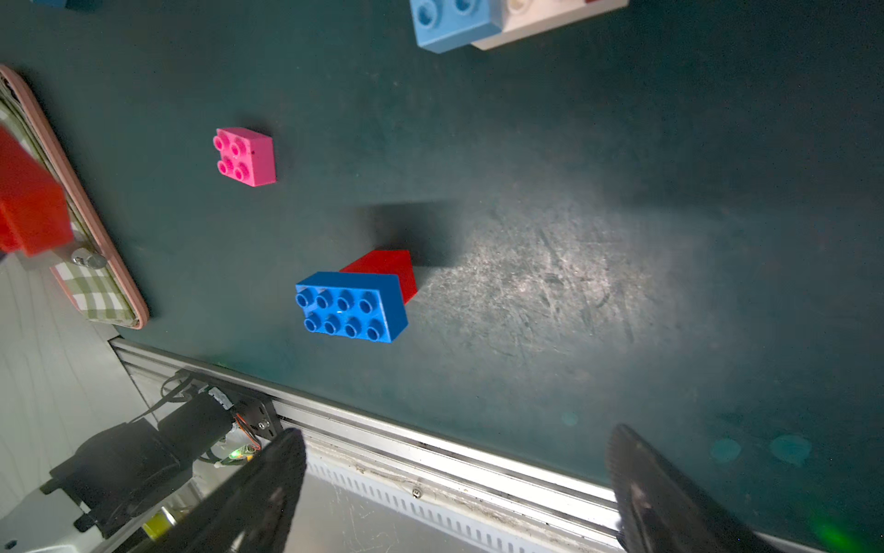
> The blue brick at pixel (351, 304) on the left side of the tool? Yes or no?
yes
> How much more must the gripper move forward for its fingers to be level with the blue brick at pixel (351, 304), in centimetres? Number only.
8.6
